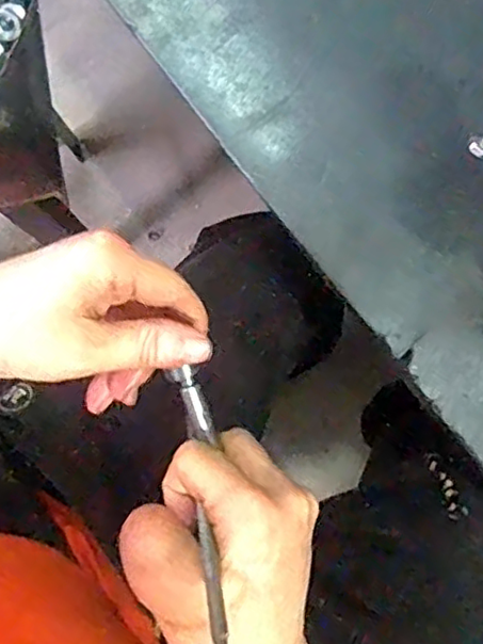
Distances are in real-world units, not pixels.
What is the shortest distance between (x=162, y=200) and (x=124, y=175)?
0.071m

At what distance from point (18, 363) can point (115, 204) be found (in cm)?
74.6

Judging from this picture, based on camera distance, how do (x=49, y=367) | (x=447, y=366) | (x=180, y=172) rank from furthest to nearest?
(x=180, y=172) > (x=447, y=366) > (x=49, y=367)

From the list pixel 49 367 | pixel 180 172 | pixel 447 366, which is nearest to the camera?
pixel 49 367

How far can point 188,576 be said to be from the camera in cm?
28.2

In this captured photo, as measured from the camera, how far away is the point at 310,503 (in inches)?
11.99

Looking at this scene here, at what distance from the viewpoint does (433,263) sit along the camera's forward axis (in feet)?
1.206

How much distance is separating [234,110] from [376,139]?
0.288 ft

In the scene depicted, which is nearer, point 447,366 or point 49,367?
point 49,367

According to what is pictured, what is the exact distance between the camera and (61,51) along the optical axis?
3.341 feet

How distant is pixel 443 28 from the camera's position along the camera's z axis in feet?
1.280

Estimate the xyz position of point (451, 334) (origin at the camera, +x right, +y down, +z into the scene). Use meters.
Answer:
(0.114, 0.006, 0.362)

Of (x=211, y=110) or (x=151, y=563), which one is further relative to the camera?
(x=211, y=110)

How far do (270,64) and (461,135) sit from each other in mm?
123

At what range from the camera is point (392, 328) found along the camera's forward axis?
14.36 inches

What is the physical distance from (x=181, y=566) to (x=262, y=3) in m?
0.319

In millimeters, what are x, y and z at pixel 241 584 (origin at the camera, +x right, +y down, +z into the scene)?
(0, 102, 280)

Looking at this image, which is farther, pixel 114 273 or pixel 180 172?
pixel 180 172

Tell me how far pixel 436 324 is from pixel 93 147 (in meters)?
0.769

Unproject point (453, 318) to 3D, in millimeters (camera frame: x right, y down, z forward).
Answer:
(116, -3, 362)

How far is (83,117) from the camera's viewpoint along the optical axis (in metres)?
1.012

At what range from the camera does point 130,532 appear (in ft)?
0.972

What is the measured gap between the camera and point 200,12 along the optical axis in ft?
1.302
